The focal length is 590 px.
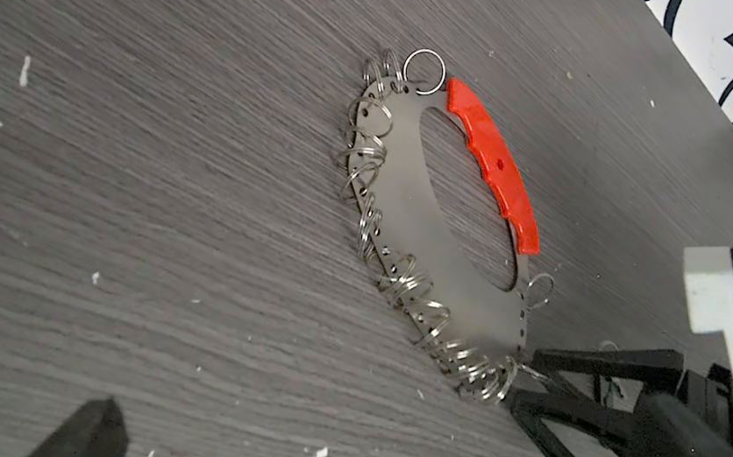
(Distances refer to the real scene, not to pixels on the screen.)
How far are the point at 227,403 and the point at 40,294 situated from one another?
0.078 m

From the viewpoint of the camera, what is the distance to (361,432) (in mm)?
280

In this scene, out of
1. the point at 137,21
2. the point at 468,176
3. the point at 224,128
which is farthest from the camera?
the point at 468,176

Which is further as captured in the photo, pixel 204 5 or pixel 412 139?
pixel 412 139

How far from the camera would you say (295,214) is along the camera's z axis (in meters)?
0.260

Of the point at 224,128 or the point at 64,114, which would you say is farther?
the point at 224,128

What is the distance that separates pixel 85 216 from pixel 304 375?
10.8cm

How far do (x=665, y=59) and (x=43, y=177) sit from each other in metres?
0.598

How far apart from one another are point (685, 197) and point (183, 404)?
0.527 meters

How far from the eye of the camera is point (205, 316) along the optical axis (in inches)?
9.09

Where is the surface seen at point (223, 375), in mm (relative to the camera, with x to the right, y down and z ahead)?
(-53, 48, 235)

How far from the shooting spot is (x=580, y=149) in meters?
0.444

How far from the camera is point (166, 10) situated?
222 millimetres

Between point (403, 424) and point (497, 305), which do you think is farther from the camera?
point (497, 305)

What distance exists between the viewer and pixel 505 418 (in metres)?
0.350

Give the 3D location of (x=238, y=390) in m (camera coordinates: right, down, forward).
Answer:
(-0.048, 0.054, 0.239)

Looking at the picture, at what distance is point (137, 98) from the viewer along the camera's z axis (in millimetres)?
214

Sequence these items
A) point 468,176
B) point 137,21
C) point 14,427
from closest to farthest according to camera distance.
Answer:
point 14,427 → point 137,21 → point 468,176

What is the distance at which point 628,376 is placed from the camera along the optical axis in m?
0.342

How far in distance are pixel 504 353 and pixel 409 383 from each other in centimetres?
7.8

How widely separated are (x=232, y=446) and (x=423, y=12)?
0.228 meters

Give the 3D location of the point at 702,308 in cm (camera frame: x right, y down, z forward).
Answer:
(15.2, 3.1, 27.7)

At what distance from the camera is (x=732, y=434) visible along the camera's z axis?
29.8 centimetres
